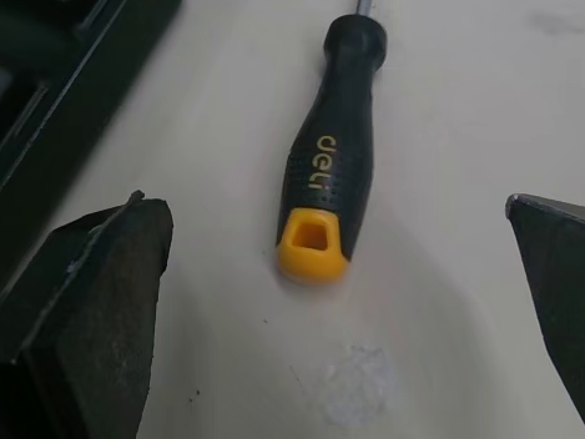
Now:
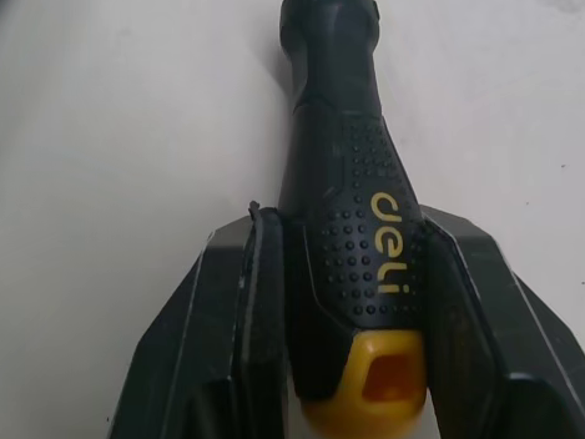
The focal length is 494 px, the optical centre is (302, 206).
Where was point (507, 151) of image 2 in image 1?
[502, 135]
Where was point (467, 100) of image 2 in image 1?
[476, 101]
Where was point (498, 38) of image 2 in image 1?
[501, 60]
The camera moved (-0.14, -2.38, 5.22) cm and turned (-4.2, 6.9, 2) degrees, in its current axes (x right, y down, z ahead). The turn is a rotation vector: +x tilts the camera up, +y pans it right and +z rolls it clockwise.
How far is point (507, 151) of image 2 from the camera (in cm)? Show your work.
Same point in image 1: (502, 135)
Lens distortion: small
Corrected for the turn = (502, 135) rotated by (4.2, -6.9, -2) degrees = (435, 95)
Shift in x = 435 - 507 = -72 px
Pixels from centre = 435 - 302 = 133 px
Depth = (focal length * move right - pixels from centre * move ahead) / shift = (494 * (-0.14) - 133 * 5.22) / (-72) = (-69.16 - 694.26) / (-72) = -763.42 / (-72) = 10.6 cm
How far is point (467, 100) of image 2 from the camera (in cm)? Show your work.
Same point in image 1: (476, 101)
Lens distortion: small
Corrected for the turn = (476, 101) rotated by (4.2, -6.9, -2) degrees = (410, 62)
Shift in x = 410 - 467 = -57 px
Pixels from centre = 410 - 302 = 108 px
Depth = (focal length * move right - pixels from centre * move ahead) / shift = (494 * (-0.14) - 108 * 5.22) / (-57) = (-69.16 - 563.76) / (-57) = -632.92 / (-57) = 11.1 cm
